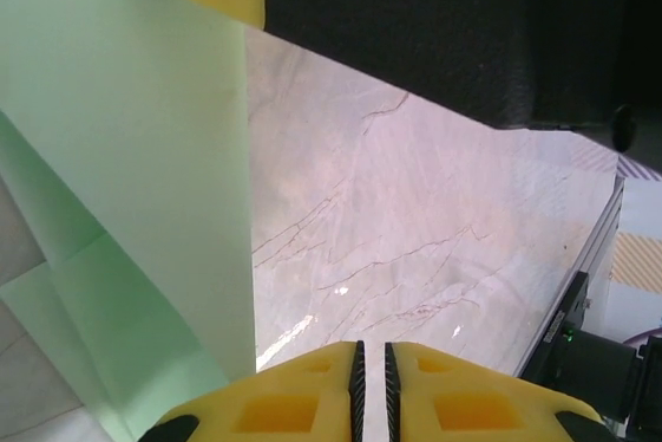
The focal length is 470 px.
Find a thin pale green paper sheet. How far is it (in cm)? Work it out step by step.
Pixel: (124, 88)
Endpoints: (29, 143), (246, 137)
Size in pixels = √((246 - 29)² + (143 - 137)²) = 217 px
Real size ≈ 4.1 cm
Depth = focal length × real size / size in pixels = 470 × 4.1 / 217 = 8.9 cm
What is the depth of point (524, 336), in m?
0.345
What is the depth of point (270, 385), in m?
0.070
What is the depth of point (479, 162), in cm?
21.5
